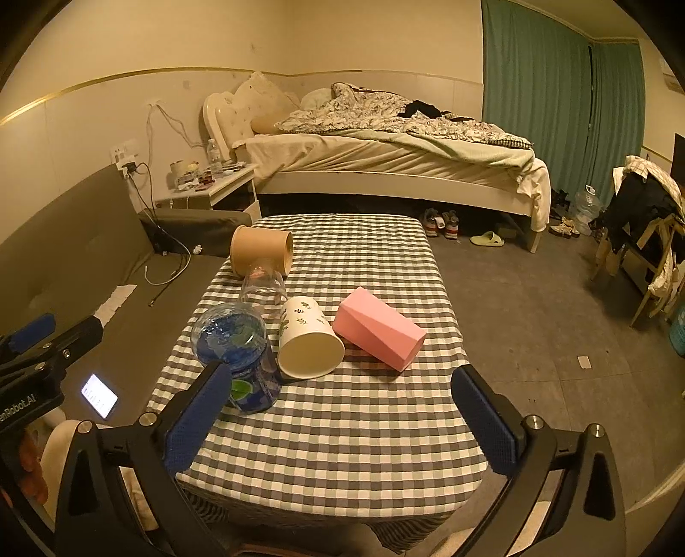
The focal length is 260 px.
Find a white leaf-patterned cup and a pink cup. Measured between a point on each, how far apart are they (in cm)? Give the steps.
White leaf-patterned cup: at (308, 339), depth ≈ 25.9 cm
Pink cup: at (377, 328), depth ≈ 28.0 cm
Gap in the image plane ≈ 7.1 cm
Depth gap = 28.0 - 25.9 = 2.1 cm
Distance = √(gap in the image plane² + depth gap²) = √(7.1² + 2.1²) = 7.4 cm
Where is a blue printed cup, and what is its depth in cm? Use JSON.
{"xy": [240, 356], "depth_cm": 20.6}
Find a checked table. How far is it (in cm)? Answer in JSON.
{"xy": [343, 429], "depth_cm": 24.1}
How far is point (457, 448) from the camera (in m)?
0.213
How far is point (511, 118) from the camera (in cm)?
203.4
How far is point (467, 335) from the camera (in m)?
0.961
